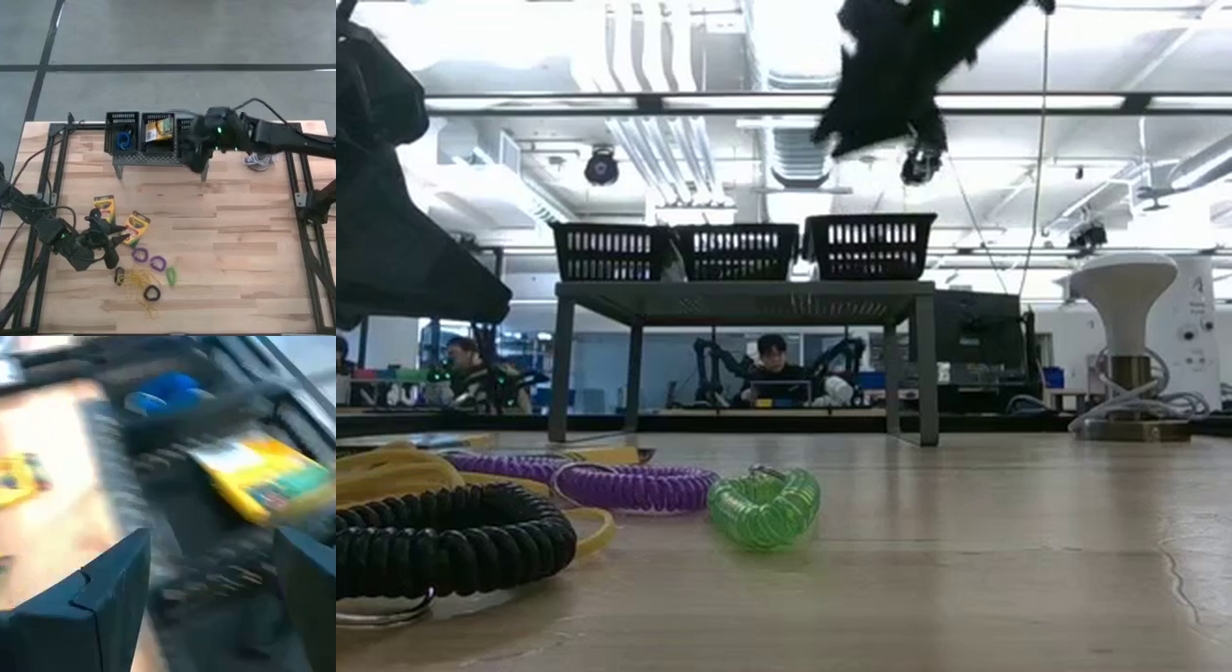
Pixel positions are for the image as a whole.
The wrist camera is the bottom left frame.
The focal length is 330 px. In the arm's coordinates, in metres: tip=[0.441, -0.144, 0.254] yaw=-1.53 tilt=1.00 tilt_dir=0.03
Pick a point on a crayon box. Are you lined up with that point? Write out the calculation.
Crayon box: pixel (276, 477)
Going straight down, the gripper lands at: (192, 668)
Offset right in the image ≈ 0.052 m
Offset up in the image ≈ 0.091 m
Image right, in the arm's axes = (cos(yaw), sin(yaw)) = (cos(-1.53), sin(-1.53)) = (0.041, -0.999)
Image up, in the arm's axes = (-sin(yaw), cos(yaw)) = (0.999, 0.041)
Move = offset right × image right + offset up × image up = 0.052 × (0.041, -0.999) + 0.091 × (0.999, 0.041) = (0.093, -0.048) m
Target = tip + move = (0.441, -0.144) + (0.093, -0.048) = (0.534, -0.192) m
Distance to move = √(0.093² + (-0.048)²) = 0.105 m
Lined up (within 0.02 m)? 0.105 ≥ 0.02, so no
